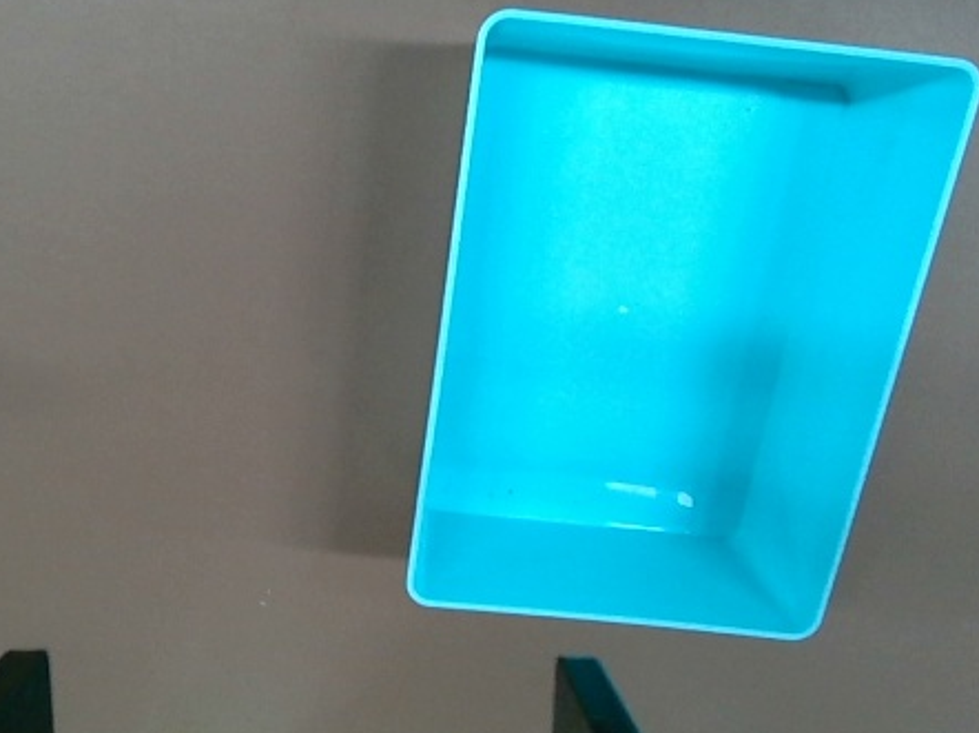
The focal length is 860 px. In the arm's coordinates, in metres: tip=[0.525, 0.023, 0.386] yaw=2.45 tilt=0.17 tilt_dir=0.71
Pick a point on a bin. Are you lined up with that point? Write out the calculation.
Bin: pixel (654, 362)
Spot straight below the gripper: (362, 285)
Offset right in the image ≈ 0.187 m
Offset up in the image ≈ -0.050 m
Image right, in the arm's axes = (cos(yaw), sin(yaw)) = (cos(2.45), sin(2.45)) = (-0.770, 0.638)
Image up, in the arm's axes = (-sin(yaw), cos(yaw)) = (-0.638, -0.770)
Move = offset right * image right + offset up * image up = 0.187 * (-0.770, 0.638) + (-0.050) * (-0.638, -0.770) = (-0.112, 0.158) m
Goal = tip + move = (0.525, 0.023) + (-0.112, 0.158) = (0.413, 0.181) m
Length of the move = sqrt((-0.112)^2 + 0.158^2) = 0.194 m
Lined up (within 0.02 m)? 0.194 >= 0.02, so no
